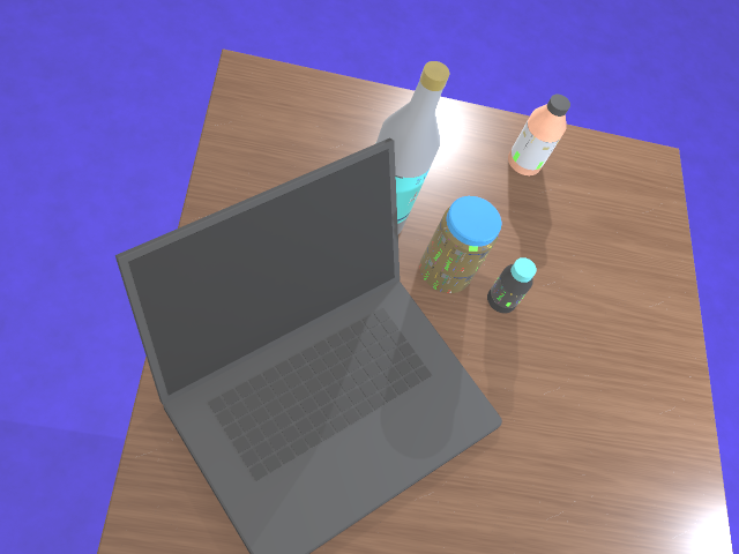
Range to point (382, 233)?
=> About 107.2 centimetres.
How far is the jar located at (460, 244) away from the laptop located at (301, 354)?
=> About 24.3 centimetres.
dist the bottle located at (512, 285) to point (415, 379)?
=> About 18.0 centimetres.
Need depth of the jar located at (460, 244) from the camera.
=> About 105.7 centimetres.
Give me the range from the camera to the laptop located at (301, 354).
=> About 105.5 centimetres.
Depth reading at the bottle located at (512, 285)?
=> About 110.8 centimetres.
